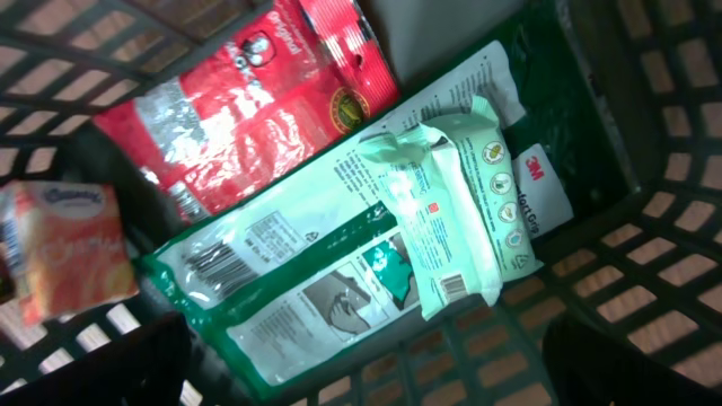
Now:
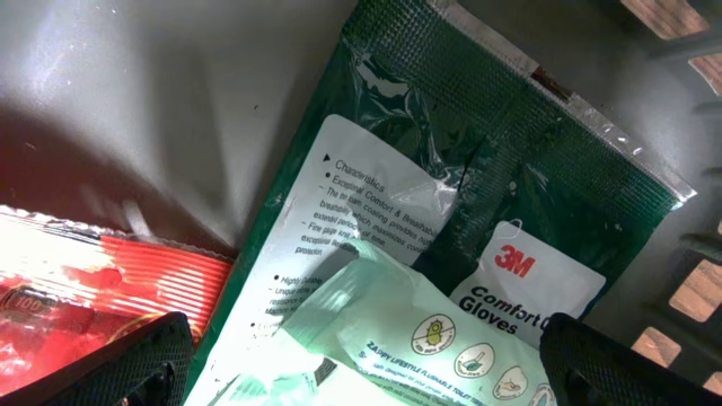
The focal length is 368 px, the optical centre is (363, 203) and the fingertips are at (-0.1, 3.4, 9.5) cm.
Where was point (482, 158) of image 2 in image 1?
[543, 107]
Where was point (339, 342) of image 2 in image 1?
[452, 133]
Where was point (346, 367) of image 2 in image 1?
[452, 143]
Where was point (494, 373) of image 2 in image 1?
[506, 198]
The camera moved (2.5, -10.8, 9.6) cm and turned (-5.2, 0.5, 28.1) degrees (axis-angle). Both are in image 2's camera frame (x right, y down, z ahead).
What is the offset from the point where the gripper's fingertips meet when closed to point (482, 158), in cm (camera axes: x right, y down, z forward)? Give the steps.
Same point in image 1: (543, 107)
Lens distortion: small
Without the rotation = (543, 107) rotated by (5.2, -0.5, -28.1) degrees = (469, -4)
Parallax in y = -4 − 158 = -162 px
Pixels from centre = -4 − 203 = -207 px
Depth = (focal length × move down − pixels from centre × move ahead) / parallax = (368 × (-10.8) − (-207) × 9.6) / (-162) = (-3974.4 − (-1987.2)) / (-162) = -1987.2 / (-162) = 12.3 cm
Right of the camera = (x − centre x) × depth / focal length = (482 − 363) × 12.3 / 368 = 4.0 cm
Down from the camera = (y − centre y) × depth / focal length = (158 − 203) × 12.3 / 368 = -1.5 cm
From the fingertips = (right, down, depth) − fingertips = (4.0, -1.5, 12.3) − (-0.1, 3.4, 9.5) = (4.1, -4.9, 2.8) cm
Would closing now pinch that exact spot? no
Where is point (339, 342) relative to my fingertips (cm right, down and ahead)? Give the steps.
Same point in image 1: (452, 133)
Lens distortion: small
Without the rotation = (452, 133) rotated by (5.2, -0.5, -28.1) degrees = (398, 65)
Parallax in y = 65 − 342 = -277 px
Pixels from centre = 65 − 203 = -138 px
Depth = (focal length × move down − pixels from centre × move ahead) / parallax = (368 × (-10.8) − (-138) × 9.6) / (-277) = (-3974.4 − (-1324.8)) / (-277) = -2649.6 / (-277) = 9.6 cm
Right of the camera = (x − centre x) × depth / focal length = (339 − 363) × 9.6 / 368 = -0.6 cm
Down from the camera = (y − centre y) × depth / focal length = (342 − 203) × 9.6 / 368 = 3.6 cm
From the fingertips = (right, down, depth) − fingertips = (-0.6, 3.6, 9.6) − (-0.1, 3.4, 9.5) = (-0.5, 0.2, 0.1) cm
Would closing now pinch that exact spot? yes
